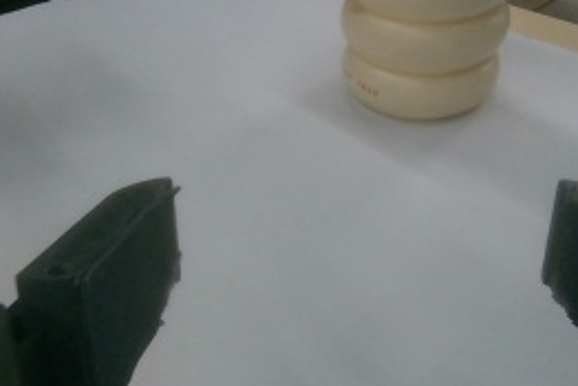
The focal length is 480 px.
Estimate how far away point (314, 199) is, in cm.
25.9
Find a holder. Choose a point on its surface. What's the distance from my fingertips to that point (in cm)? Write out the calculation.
Where the fingertips would meet: pixel (354, 199), depth ≈ 11.2 cm
Holder: pixel (426, 14), depth ≈ 25.9 cm
Ahead = object depth - fingertip depth = 25.9 - 11.2 = 14.7 cm
Right of the fingertips ≈ 5.1 cm
Down from the fingertips ≈ -9.2 cm
Total distance = √(ahead² + right² + down²) = √(14.7² + 5.1² + (-9.2)²) = 18.1 cm
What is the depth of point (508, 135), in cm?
29.5
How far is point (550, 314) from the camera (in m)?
0.201
